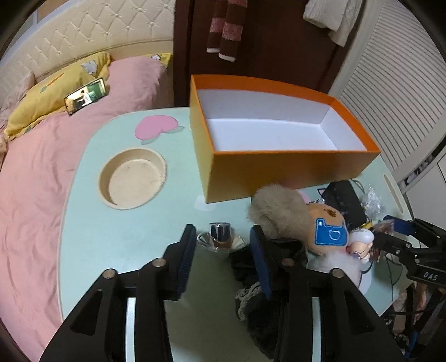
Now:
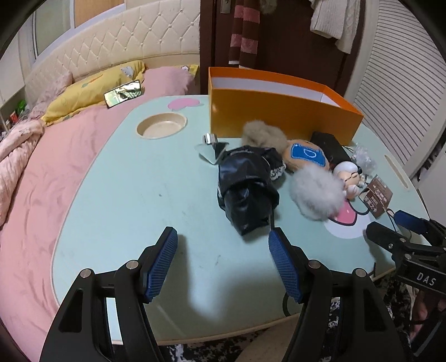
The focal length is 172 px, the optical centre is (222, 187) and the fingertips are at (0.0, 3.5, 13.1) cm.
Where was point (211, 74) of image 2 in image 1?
[197, 84]
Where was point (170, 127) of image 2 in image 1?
[144, 173]
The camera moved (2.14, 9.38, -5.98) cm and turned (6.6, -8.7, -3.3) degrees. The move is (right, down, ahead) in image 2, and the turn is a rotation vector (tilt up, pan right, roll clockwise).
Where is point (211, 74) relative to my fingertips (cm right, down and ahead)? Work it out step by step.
Same point in image 1: (197, 84)
Lens distortion: too large to triangulate
Depth ≈ 24.1 cm
Right of the camera ≈ -1.7 cm
Down from the camera ≈ -18.9 cm
From the fingertips = (right, down, depth) - fingertips = (-1.7, -18.9, 24.1) - (0.0, 3.5, 13.1) = (-1.7, -22.4, 11.0) cm
Would the fingertips close on that exact spot? no
